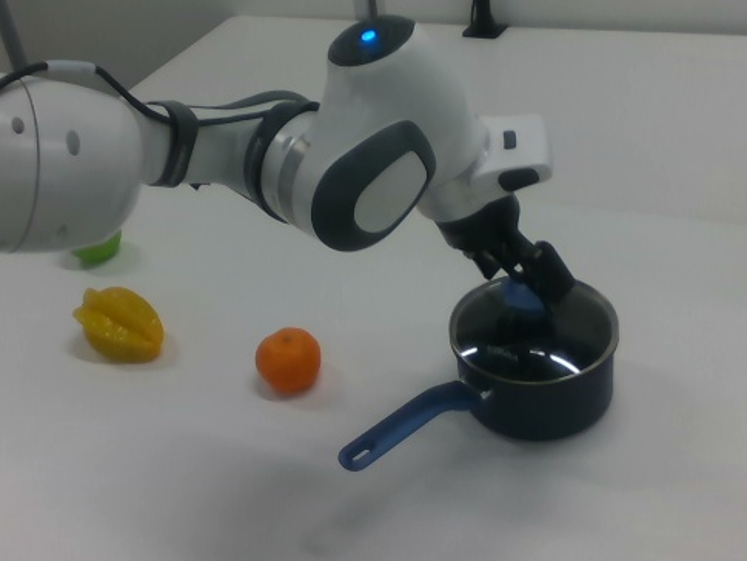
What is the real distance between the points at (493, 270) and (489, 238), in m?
0.146
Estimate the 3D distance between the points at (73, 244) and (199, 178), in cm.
18.7
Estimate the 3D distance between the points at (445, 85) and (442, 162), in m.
0.065
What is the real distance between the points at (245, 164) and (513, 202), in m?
0.240
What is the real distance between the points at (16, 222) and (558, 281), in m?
0.495
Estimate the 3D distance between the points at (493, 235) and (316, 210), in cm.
19.8
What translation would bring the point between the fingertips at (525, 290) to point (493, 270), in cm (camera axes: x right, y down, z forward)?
-2.8, -1.9, 2.8
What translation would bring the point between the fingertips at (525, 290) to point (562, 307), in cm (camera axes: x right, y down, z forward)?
2.6, 1.3, -4.8
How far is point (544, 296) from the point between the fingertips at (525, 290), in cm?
7.1
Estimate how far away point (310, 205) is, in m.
0.691
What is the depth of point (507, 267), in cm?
85.4
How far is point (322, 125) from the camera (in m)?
0.698
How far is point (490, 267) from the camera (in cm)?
95.3
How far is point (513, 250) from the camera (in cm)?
83.4
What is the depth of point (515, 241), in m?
0.832
